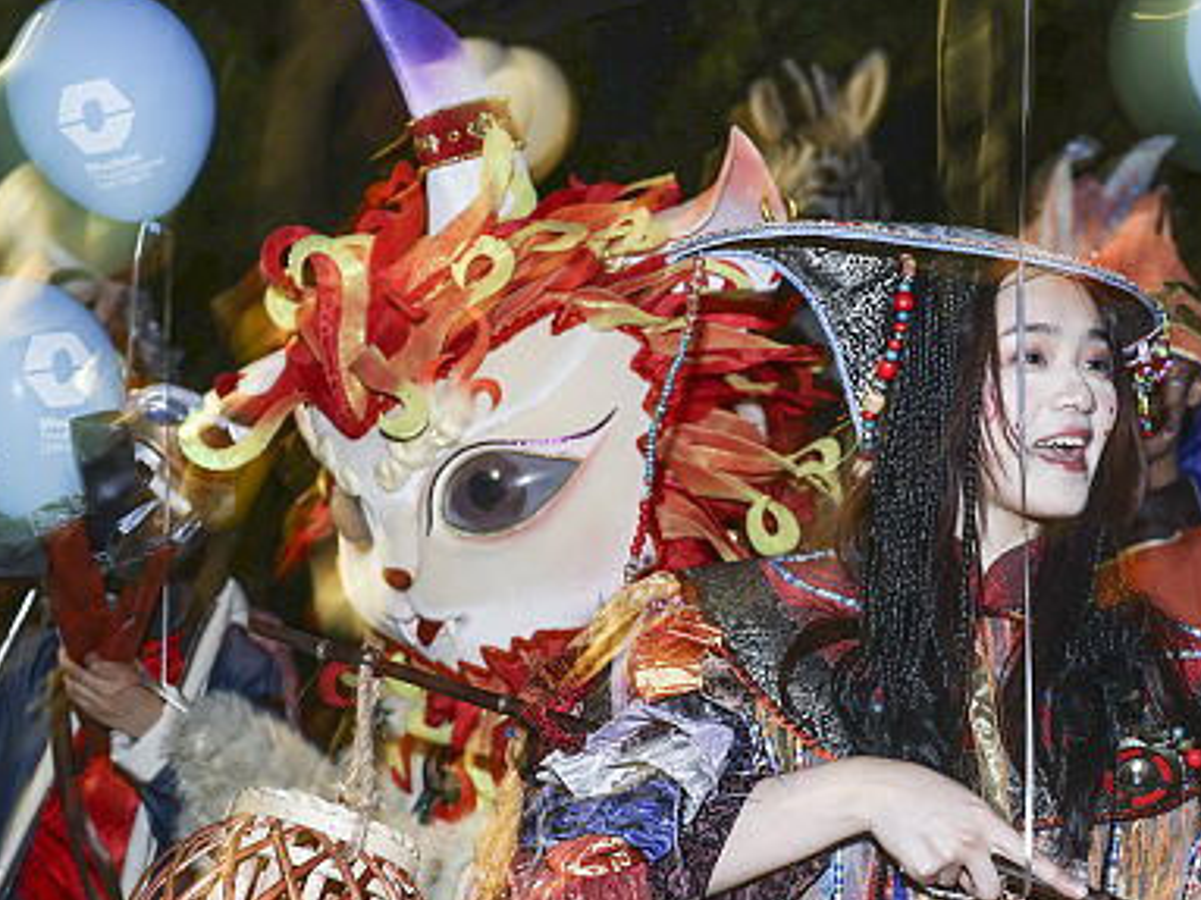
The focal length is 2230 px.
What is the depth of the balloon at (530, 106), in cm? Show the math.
Edges: (474, 37), (545, 178)
Real span ≈ 21.3 cm
Span in the image = sqrt((545 - 474)^2 + (178 - 37)^2) = 158 px
Depth = focal length * real span / span in the image = 2230 * 21.3 / 158 = 300.6 cm
